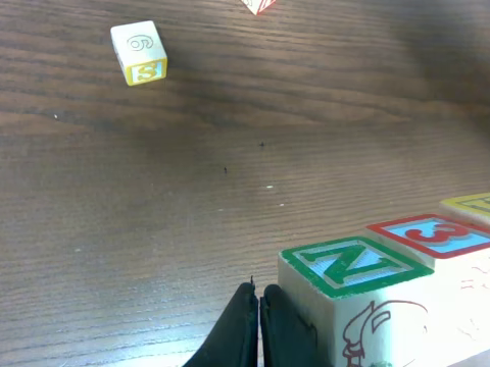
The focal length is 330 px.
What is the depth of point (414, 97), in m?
0.339
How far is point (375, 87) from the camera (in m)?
0.325
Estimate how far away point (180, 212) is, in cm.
24.6
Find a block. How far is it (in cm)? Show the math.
Pixel: (140, 51)
Endpoints: (118, 59), (161, 44)
Apparent size = √((161 - 118)² + (59 - 44)²) = 46 px
True size ≈ 3.1 cm
Distance from the camera = focal length × true size / apparent size = 330 × 3.1 / 46 = 22.2 cm
